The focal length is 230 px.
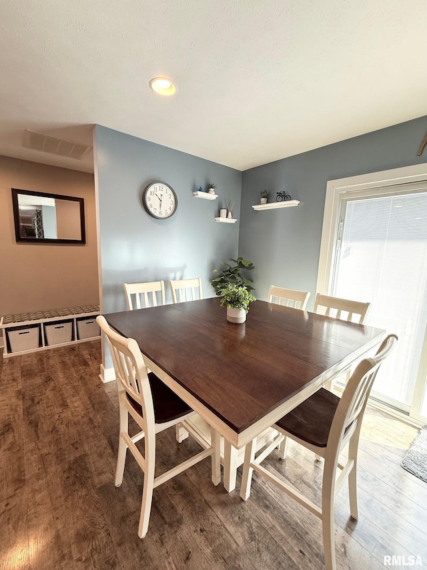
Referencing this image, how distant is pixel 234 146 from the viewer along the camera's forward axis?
253 cm

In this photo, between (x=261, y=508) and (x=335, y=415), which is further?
(x=261, y=508)

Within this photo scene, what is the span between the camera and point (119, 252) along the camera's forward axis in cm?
242

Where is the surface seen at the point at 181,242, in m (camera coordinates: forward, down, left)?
(2.90, -0.53, 0.40)

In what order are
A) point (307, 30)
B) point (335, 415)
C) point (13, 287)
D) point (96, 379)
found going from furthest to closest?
point (13, 287), point (96, 379), point (307, 30), point (335, 415)

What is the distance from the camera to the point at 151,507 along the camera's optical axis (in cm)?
128

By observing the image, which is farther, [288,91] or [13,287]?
[13,287]

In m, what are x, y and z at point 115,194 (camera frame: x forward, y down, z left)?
(2.30, -0.90, 0.97)

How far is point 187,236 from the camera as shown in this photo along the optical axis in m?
2.96

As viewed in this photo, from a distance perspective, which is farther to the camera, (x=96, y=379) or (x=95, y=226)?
(x=95, y=226)

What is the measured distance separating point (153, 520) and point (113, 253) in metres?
2.06

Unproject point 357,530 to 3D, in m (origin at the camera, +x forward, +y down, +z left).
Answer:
(1.19, 1.26, -0.73)

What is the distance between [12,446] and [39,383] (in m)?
0.82

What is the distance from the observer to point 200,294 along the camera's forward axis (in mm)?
2506

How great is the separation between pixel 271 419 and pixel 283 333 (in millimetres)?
724

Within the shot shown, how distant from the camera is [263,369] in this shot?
1.03 m

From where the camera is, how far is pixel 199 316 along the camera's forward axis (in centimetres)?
177

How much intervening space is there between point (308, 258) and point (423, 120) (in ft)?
4.62

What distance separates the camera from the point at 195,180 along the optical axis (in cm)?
291

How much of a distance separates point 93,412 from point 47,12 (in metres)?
2.54

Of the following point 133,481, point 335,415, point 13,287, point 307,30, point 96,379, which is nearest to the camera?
point 335,415

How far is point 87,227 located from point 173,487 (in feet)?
11.5

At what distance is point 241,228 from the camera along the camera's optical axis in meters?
3.48
